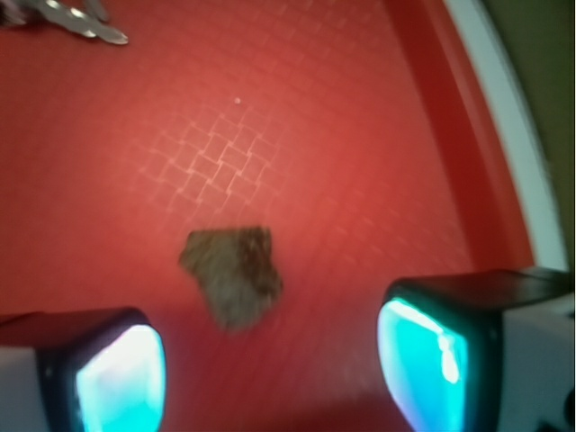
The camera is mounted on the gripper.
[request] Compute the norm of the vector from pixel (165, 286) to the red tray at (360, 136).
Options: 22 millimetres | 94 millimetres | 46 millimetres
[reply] 94 millimetres
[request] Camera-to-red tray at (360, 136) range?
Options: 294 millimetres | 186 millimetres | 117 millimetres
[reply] 117 millimetres
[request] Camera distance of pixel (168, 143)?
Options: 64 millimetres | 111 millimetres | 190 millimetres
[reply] 111 millimetres
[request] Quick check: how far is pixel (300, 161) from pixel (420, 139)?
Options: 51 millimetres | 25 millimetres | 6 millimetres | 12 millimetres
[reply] 51 millimetres
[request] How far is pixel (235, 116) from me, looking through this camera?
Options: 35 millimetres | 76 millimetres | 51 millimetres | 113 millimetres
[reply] 113 millimetres
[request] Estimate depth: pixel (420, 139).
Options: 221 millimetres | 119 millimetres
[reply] 119 millimetres
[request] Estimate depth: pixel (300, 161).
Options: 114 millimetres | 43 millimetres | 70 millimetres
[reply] 114 millimetres
